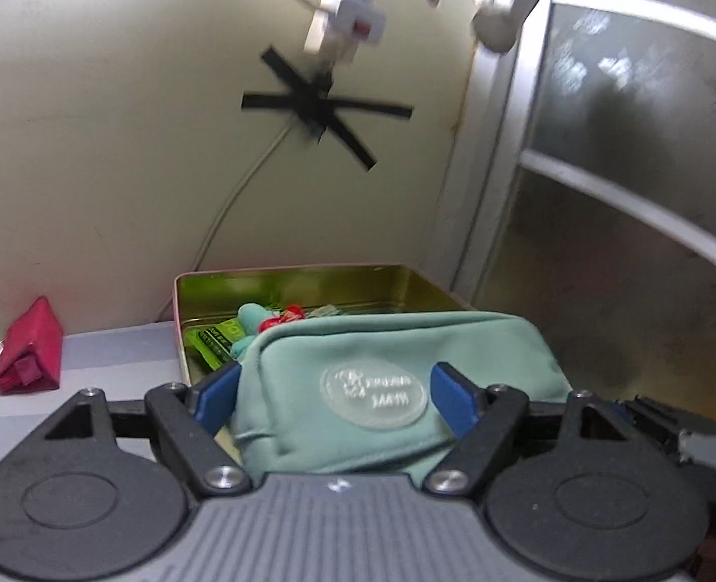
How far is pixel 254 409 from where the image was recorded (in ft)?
0.397

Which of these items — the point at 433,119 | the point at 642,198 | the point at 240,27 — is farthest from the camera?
the point at 433,119

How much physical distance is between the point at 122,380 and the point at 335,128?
1.147 ft

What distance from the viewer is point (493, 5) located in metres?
0.273

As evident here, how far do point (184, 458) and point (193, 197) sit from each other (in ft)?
1.116

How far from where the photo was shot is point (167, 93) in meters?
0.284

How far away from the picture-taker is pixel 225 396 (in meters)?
0.115

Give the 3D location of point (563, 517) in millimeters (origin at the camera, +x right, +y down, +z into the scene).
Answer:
(35, 38, 48)

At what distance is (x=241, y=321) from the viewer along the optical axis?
12.59 inches

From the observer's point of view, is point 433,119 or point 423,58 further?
point 433,119

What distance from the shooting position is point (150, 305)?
1.231 feet

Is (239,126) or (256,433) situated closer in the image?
(256,433)

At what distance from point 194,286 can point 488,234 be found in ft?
1.376

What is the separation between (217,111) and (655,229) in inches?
20.40

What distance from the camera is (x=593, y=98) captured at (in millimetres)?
387

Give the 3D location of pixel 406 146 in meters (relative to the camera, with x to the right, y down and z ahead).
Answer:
(0.067, -0.193, 0.480)

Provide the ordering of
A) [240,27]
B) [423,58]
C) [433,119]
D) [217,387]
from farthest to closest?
[433,119]
[423,58]
[240,27]
[217,387]

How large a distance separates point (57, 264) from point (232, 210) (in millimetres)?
199

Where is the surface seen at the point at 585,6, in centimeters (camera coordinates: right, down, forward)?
(32.9, -39.3, 34.3)

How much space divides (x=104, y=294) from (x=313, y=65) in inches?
13.03

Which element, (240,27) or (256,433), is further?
(240,27)

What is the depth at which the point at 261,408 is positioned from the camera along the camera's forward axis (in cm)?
12.2

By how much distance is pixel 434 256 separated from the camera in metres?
0.594
